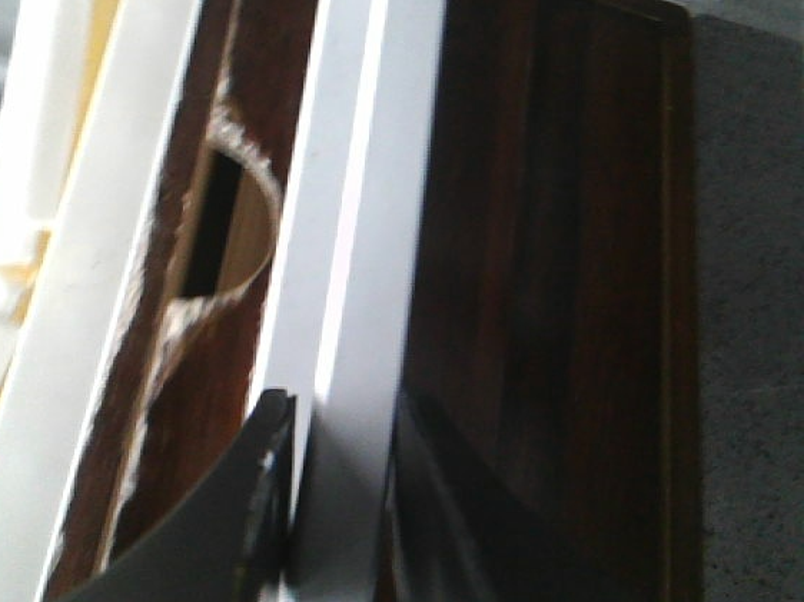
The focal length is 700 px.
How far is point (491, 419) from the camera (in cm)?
16.6
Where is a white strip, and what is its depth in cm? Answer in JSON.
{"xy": [5, 551], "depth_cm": 20.9}
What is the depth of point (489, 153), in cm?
18.3
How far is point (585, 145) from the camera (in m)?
0.28
